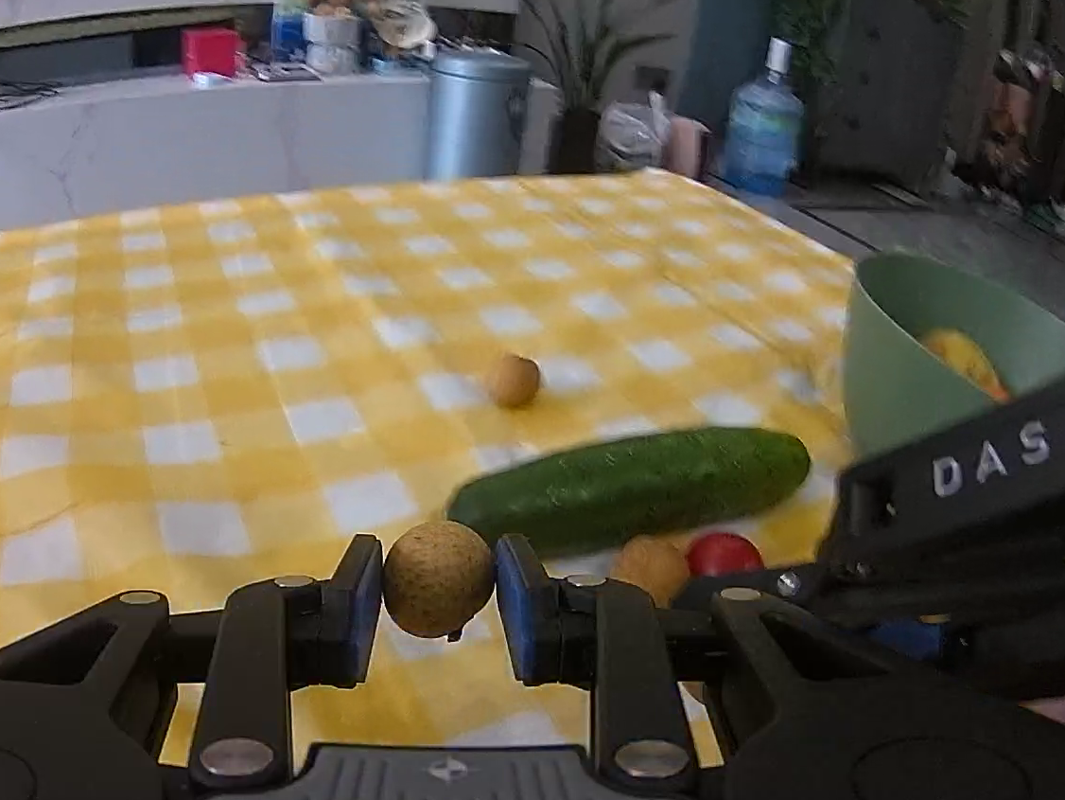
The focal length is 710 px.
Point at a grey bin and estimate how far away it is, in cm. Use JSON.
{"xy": [478, 99], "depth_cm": 153.3}
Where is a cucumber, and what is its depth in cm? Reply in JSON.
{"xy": [593, 497], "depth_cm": 22.9}
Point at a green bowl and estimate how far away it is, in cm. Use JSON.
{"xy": [903, 395], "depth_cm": 24.7}
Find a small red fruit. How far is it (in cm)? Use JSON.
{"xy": [714, 553], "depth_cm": 22.0}
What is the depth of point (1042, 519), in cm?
7.7
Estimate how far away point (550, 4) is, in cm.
195.1
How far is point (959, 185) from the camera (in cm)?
305.2
